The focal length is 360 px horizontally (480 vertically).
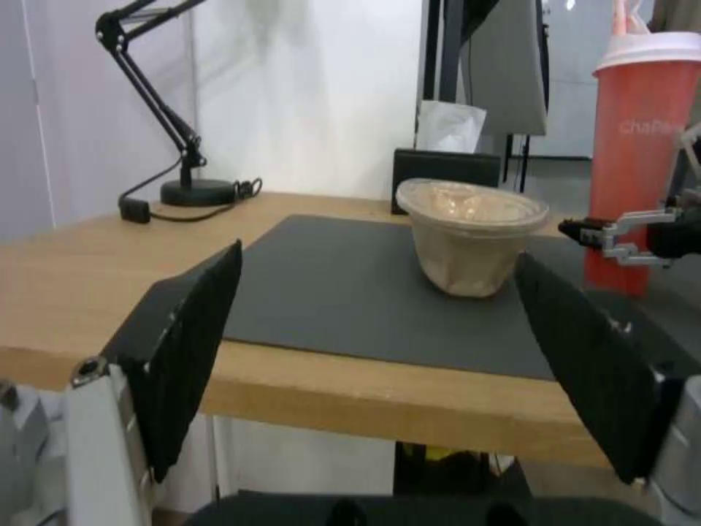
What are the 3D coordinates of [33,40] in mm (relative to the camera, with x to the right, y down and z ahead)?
(-746, -396, 832)

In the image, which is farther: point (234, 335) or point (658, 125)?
point (658, 125)

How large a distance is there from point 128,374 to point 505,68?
1962mm

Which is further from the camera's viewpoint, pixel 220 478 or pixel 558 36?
pixel 558 36

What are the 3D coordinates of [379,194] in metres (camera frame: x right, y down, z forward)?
(0.071, -0.124, 0.845)

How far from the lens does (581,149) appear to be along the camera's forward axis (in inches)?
97.15

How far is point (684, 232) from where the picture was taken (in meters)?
0.302

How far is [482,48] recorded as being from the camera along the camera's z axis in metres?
1.772

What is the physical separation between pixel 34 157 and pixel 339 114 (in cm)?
74.7

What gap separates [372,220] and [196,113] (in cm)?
52.1

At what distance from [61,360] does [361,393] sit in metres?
0.210

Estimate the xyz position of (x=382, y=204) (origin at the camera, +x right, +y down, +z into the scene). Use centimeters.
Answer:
(7.2, -9.9, 78.4)

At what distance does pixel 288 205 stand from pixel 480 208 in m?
0.396

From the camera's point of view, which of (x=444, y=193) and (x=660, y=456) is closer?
(x=660, y=456)

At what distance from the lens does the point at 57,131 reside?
2.862 feet

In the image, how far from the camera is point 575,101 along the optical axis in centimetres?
241.6

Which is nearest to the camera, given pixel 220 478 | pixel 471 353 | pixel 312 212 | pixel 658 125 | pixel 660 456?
pixel 660 456

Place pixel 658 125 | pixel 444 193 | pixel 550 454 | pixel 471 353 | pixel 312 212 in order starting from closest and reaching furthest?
pixel 550 454 → pixel 471 353 → pixel 658 125 → pixel 444 193 → pixel 312 212

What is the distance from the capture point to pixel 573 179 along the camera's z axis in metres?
2.700

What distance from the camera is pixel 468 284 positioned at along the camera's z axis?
0.329m

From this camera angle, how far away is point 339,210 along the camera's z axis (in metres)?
0.689

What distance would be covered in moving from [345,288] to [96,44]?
0.856m

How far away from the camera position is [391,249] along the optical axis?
472 mm
